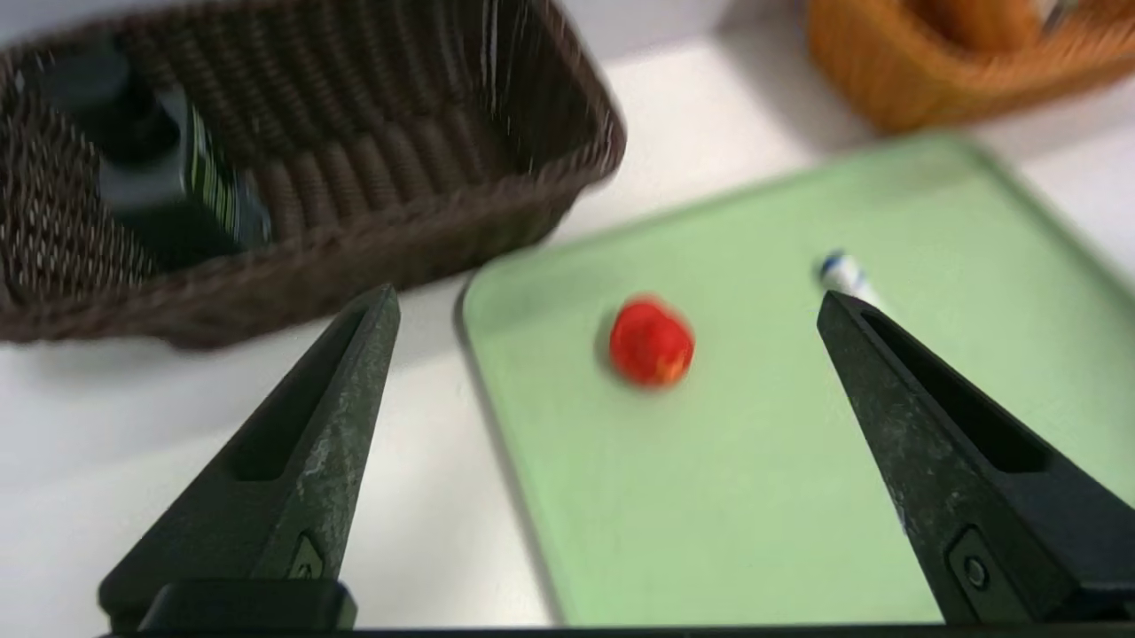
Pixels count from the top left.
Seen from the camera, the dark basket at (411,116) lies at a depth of 40.5 cm.
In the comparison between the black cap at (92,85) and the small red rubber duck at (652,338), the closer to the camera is the black cap.
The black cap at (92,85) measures 3.1 cm across.
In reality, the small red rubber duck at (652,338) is 4.8 cm wide.
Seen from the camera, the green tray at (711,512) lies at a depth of 28.6 cm.
